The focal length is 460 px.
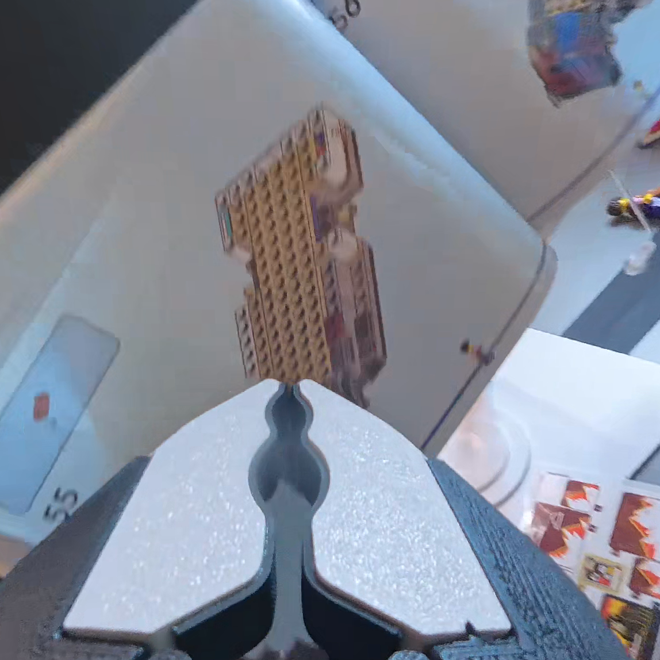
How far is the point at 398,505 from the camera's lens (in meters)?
0.08

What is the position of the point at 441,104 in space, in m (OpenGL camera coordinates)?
(0.038, 0.076, -0.186)

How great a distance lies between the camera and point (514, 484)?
28.1 centimetres

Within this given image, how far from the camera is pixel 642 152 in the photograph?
450 millimetres

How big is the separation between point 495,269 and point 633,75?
0.310ft

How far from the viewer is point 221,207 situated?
14.0 cm

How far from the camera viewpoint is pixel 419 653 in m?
0.06

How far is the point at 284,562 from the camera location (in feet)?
0.46

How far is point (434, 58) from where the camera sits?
0.607 ft

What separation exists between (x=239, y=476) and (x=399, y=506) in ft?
0.10

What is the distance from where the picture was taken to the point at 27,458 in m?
0.11

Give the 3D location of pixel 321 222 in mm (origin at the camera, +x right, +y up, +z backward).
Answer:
(-4, 30, -150)

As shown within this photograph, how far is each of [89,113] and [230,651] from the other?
0.441 feet

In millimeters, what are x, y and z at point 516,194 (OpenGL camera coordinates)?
(69, 47, -195)

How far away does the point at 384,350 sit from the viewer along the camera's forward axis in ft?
0.50
